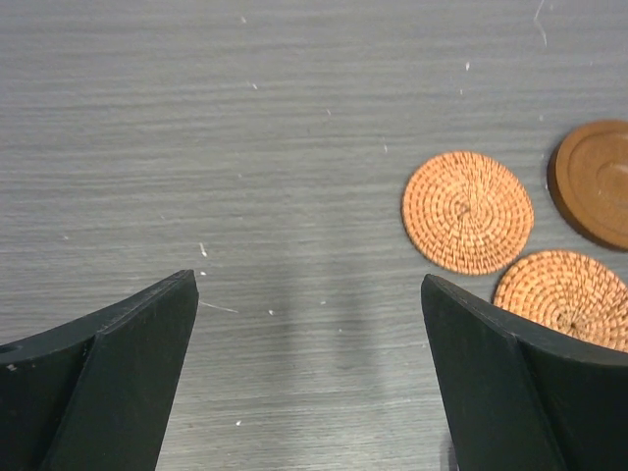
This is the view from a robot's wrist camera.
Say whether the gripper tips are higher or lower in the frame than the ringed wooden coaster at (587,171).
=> lower
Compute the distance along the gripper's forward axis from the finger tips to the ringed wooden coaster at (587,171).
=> 14.7cm
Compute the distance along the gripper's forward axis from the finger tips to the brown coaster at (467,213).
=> 11.4cm
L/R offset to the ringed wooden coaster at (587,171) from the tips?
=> right 21.4cm
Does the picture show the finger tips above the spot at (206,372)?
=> yes
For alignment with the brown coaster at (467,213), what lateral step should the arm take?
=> right 11.6cm
